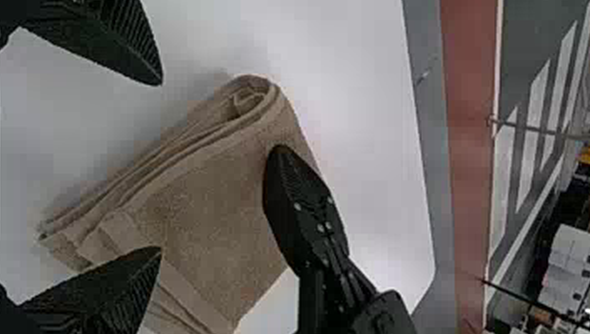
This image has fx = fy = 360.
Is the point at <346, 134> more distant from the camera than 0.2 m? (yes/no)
Yes.
